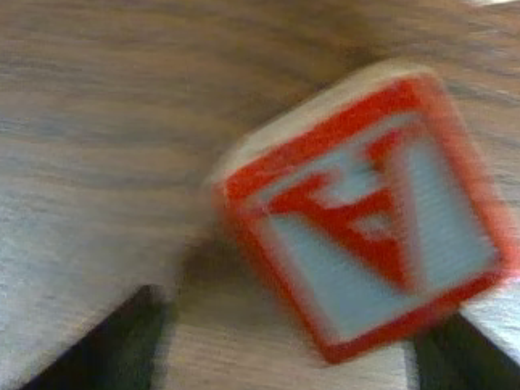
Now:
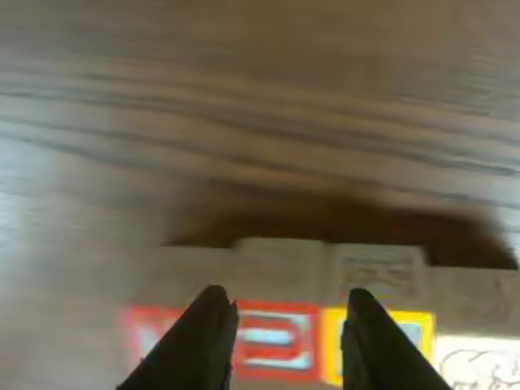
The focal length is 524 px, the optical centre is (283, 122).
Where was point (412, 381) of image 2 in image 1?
on the gripper
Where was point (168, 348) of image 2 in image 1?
on the gripper
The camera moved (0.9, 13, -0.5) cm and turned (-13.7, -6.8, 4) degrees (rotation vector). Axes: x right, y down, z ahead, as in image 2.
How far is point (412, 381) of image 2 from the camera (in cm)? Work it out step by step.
Match in image 1: it moves with the camera, so can't triangulate
Estimated depth ≈ 6.1 cm
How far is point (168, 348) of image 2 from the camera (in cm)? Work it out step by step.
Match in image 1: it moves with the camera, so can't triangulate
Estimated depth ≈ 6.9 cm
